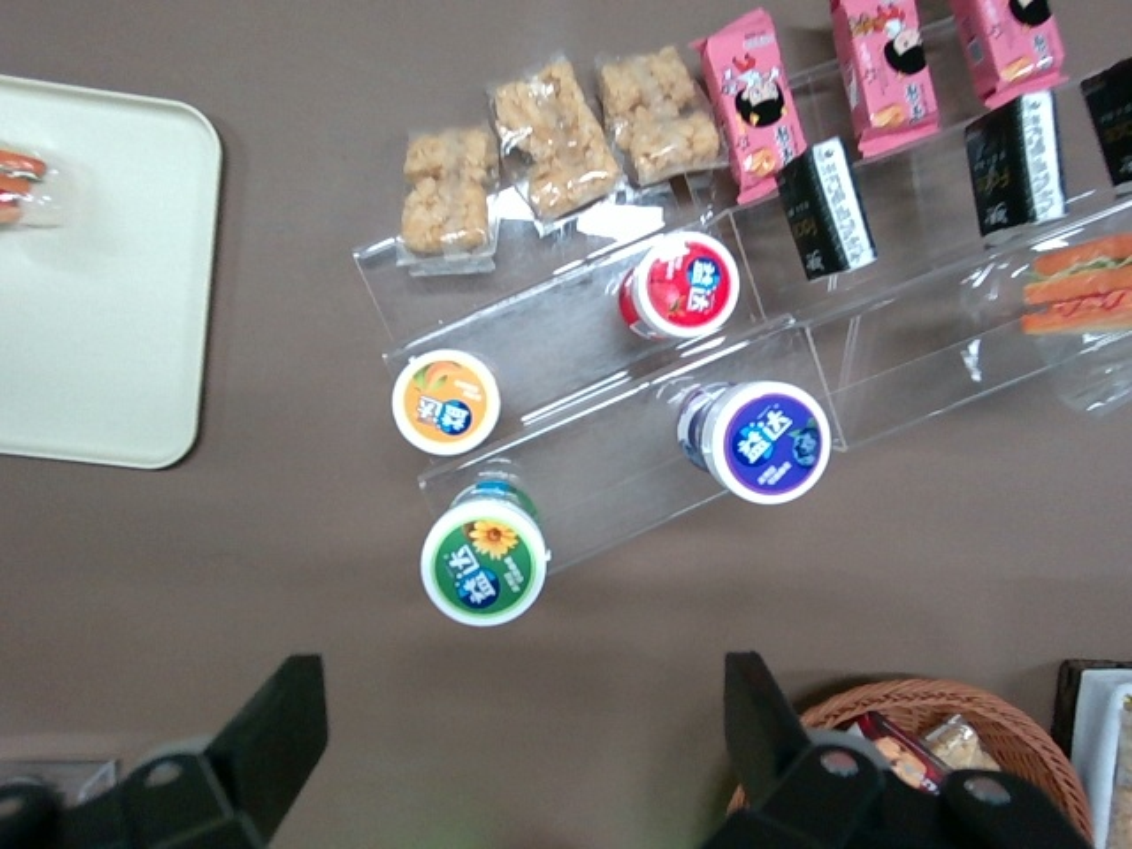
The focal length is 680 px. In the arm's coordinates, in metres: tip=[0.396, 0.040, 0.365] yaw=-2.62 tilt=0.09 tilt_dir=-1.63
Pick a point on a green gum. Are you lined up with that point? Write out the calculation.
Green gum: pixel (483, 561)
Where the gripper would land: (538, 529)
Offset right in the picture ≈ -0.024 m
Offset up in the picture ≈ -0.013 m
Picture right, in the arm's axes = (cos(yaw), sin(yaw)) = (cos(-2.62), sin(-2.62)) = (-0.867, -0.498)
Picture up, in the arm's axes = (-sin(yaw), cos(yaw)) = (0.498, -0.867)
Move = offset right × picture right + offset up × picture up = -0.024 × (-0.867, -0.498) + (-0.013) × (0.498, -0.867) = (0.014, 0.023) m
New position = tip + move = (0.396, 0.040) + (0.014, 0.023) = (0.410, 0.063) m
Distance to move = √(0.014² + 0.023²) = 0.027 m
Lined up (within 0.02 m)? 0.027 ≥ 0.02, so no
